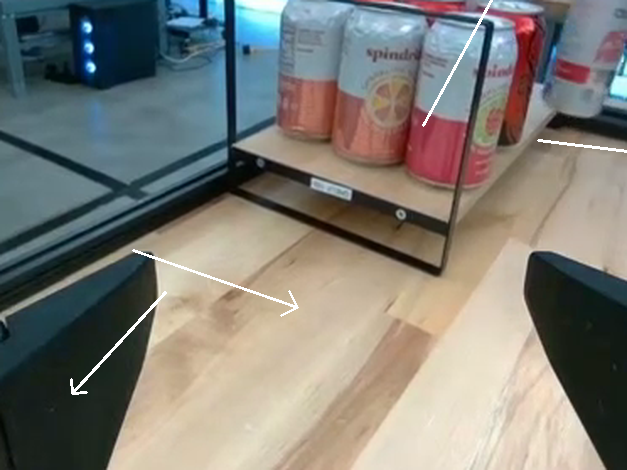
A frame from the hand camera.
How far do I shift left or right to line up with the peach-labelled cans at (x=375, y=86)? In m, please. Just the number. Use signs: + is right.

+0.049

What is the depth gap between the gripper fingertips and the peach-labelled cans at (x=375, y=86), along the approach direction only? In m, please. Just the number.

0.301

